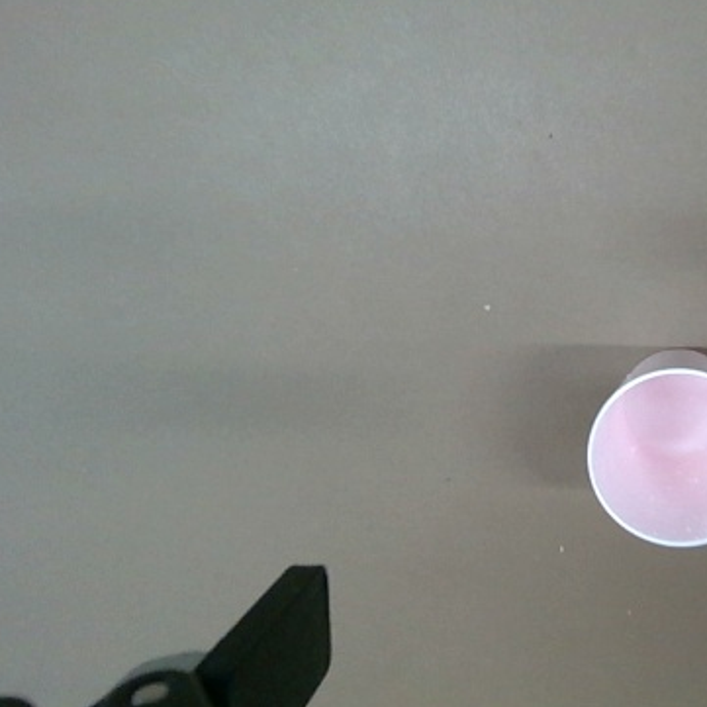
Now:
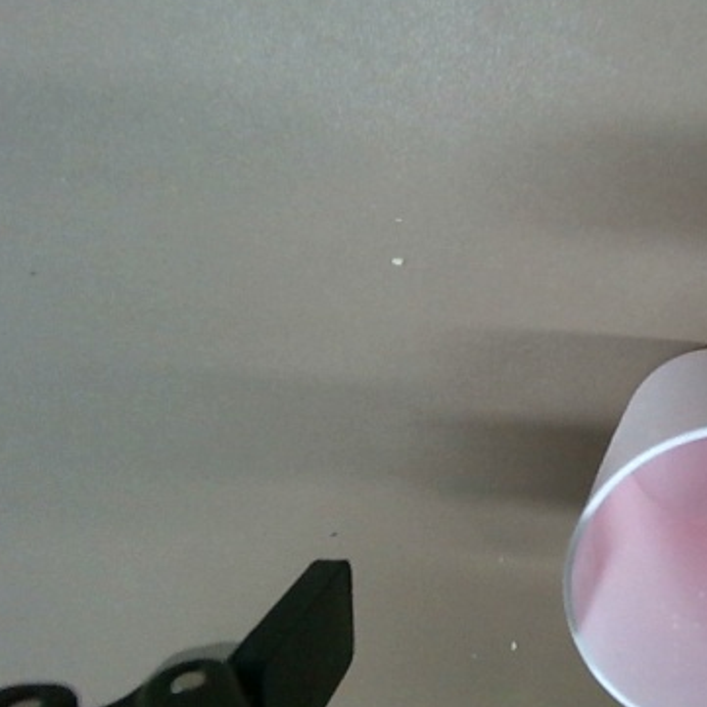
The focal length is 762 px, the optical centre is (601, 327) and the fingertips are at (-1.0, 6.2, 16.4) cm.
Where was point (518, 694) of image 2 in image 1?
[566, 582]
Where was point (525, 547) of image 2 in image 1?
[566, 481]
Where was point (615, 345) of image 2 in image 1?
[616, 351]
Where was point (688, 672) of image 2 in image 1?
[660, 519]
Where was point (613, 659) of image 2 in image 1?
[617, 504]
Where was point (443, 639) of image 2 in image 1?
[515, 546]
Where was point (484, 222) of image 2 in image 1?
[538, 282]
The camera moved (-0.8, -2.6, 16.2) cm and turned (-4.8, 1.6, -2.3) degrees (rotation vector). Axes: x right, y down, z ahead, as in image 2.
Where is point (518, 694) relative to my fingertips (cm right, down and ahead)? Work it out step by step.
Same point in image 1: (566, 582)
Lens distortion: small
Without the rotation = (566, 582) rotated by (4.8, -1.6, 2.3) degrees = (537, 511)
Shift in y = 511 - 694 = -183 px
Pixels from centre = 511 - 327 = 184 px
Depth = (focal length * move down - pixels from centre * move ahead) / shift = (762 * (-2.6) - 184 * 16.2) / (-183) = (-1981.2 - 2980.8) / (-183) = -4962 / (-183) = 27.1 cm
Right of the camera ~ -3.0 cm
Down from the camera ~ 13.2 cm
Offset = (right, down, depth) - fingertips = (-3.0, 13.2, 27.1) - (-1.0, 6.2, 16.4) = (-2.0, 7.0, 10.7) cm
Would closing now pinch that exact spot? no
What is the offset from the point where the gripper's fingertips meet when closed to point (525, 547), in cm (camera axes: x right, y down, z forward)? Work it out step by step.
Same point in image 1: (566, 481)
Lens distortion: small
Without the rotation = (566, 481) rotated by (4.8, -1.6, 2.3) degrees = (540, 414)
Shift in y = 414 - 547 = -133 px
Pixels from centre = 414 - 327 = 87 px
Depth = (focal length * move down - pixels from centre * move ahead) / shift = (762 * (-2.6) - 87 * 16.2) / (-133) = (-1981.2 - 1409.4) / (-133) = -3390.6 / (-133) = 25.5 cm
Right of the camera = (x - centre x) * depth / focal length = (525 - 601) * 25.5 / 762 = -2.5 cm
Down from the camera = (y - centre y) * depth / focal length = (547 - 327) * 25.5 / 762 = 7.4 cm
Offset = (right, down, depth) - fingertips = (-2.5, 7.4, 25.5) - (-1.0, 6.2, 16.4) = (-1.5, 1.2, 9.1) cm
Would closing now pinch that exact spot? no
